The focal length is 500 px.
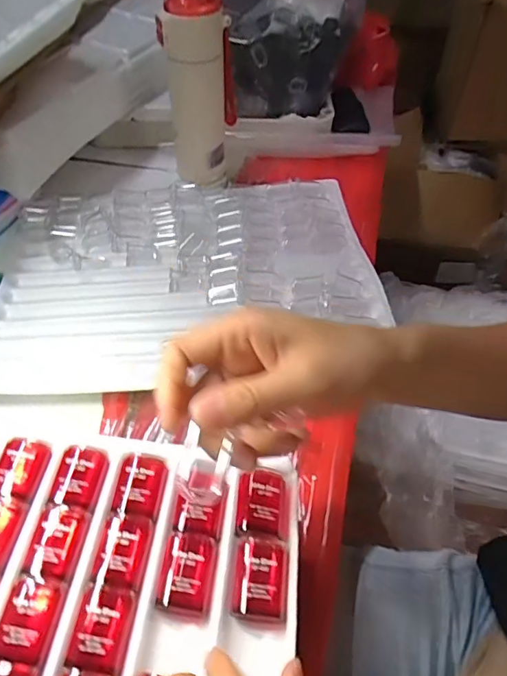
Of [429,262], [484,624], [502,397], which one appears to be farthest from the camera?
[429,262]

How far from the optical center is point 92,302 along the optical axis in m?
0.50

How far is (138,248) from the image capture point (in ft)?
1.82

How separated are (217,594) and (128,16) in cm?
77.4

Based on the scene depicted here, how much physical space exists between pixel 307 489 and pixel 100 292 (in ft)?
0.94

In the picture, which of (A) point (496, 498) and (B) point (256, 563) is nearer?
(B) point (256, 563)

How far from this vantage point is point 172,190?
63.1cm

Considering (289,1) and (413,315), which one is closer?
(289,1)

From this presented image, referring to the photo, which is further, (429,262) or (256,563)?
(429,262)

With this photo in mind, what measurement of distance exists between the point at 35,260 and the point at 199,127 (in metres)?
0.26

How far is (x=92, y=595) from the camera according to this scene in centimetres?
26.7

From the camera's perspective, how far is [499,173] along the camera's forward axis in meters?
1.29

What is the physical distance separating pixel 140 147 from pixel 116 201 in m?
0.16

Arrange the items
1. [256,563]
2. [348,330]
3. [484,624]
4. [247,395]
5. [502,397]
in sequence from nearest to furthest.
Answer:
[247,395] → [348,330] → [256,563] → [502,397] → [484,624]

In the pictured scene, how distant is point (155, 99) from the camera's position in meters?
0.69

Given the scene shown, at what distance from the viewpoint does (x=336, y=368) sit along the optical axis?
22.7cm

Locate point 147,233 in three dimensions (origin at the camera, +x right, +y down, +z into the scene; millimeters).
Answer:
(-123, -121, 578)

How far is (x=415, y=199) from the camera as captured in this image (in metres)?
1.28

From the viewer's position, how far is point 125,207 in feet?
1.99

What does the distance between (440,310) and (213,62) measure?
49.0cm

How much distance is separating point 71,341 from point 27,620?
0.835 ft

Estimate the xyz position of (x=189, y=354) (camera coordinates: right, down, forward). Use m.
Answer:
(-0.031, 0.008, 0.237)

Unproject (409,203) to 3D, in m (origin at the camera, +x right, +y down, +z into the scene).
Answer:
(0.389, -0.333, 1.285)
